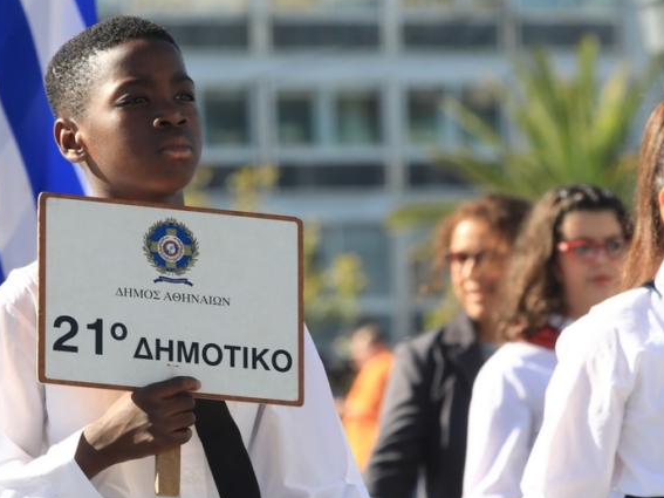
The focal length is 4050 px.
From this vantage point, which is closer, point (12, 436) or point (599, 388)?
point (12, 436)

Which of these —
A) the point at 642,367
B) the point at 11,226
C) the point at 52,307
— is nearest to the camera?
the point at 52,307

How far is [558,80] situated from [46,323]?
67.9m

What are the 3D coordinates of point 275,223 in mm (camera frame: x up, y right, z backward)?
(46, -100, -7196)

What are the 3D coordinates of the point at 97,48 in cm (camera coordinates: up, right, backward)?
(38, -44, -761)

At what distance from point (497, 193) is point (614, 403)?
5.32 metres

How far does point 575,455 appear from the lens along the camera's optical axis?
915cm

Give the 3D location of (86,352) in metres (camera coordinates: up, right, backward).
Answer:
(-0.18, -0.42, -6.90)

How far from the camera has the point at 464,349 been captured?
13.5 m

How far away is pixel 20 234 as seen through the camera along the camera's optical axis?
12246 mm

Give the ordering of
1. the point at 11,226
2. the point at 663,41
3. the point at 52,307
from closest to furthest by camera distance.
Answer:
1. the point at 52,307
2. the point at 11,226
3. the point at 663,41

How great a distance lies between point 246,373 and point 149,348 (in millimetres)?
179

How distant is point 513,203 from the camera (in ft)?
45.4

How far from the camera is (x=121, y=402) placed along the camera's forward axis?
6.91 m

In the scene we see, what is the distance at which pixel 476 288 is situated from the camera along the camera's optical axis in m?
13.5

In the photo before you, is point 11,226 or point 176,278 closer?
point 176,278

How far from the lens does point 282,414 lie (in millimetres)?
7699

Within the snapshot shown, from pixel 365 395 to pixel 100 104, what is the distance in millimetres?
13637

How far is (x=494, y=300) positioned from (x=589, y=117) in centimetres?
5767

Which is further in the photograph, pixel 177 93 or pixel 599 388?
pixel 599 388

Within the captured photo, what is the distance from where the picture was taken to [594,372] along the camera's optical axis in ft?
30.1

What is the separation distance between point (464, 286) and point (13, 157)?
1976 mm

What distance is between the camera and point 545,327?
482 inches
